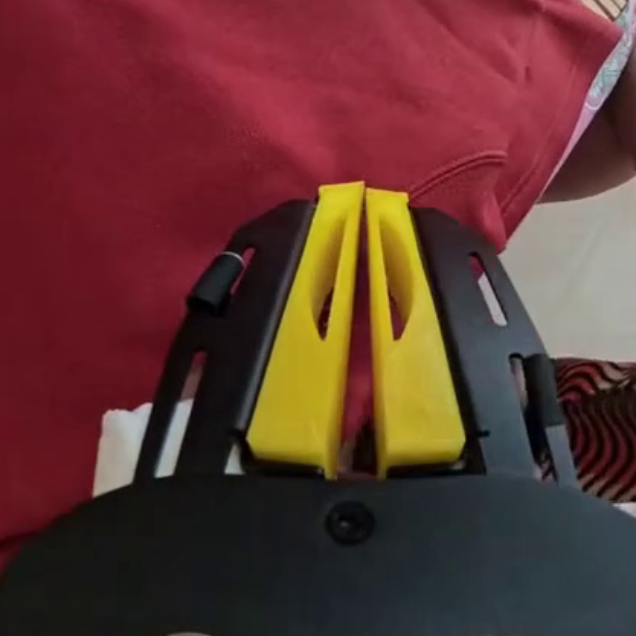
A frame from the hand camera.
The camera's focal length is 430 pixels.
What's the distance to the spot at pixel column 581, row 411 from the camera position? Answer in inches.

~12.0 inches

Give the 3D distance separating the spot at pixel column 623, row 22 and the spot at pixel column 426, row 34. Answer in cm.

~24.1 centimetres

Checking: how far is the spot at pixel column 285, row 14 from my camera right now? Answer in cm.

~17.1 centimetres

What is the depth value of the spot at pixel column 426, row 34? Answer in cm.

~18.0 centimetres

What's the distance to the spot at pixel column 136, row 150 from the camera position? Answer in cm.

~16.6 centimetres

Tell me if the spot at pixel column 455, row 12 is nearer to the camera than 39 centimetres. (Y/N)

Y

